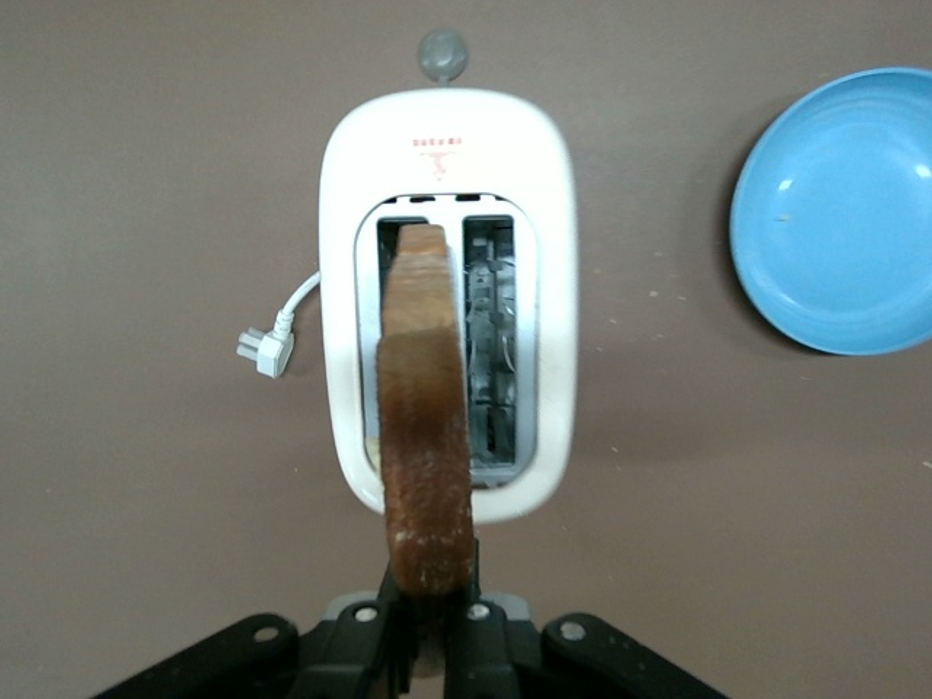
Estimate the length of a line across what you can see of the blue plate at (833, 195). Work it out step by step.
Physical span ≈ 18.9 cm
Edge pixels: (831, 83), (831, 351)
Span in the image = 351 − 83 = 268 px
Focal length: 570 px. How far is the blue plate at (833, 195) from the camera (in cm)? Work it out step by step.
Depth = focal length × physical span / span in the image = 570 × 18.9 / 268 = 40.2 cm
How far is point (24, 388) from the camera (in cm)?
45.5
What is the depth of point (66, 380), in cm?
45.4
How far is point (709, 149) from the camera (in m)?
0.41
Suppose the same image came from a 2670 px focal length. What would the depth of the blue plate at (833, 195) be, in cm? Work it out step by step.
Depth = focal length × physical span / span in the image = 2670 × 18.9 / 268 = 188.3 cm
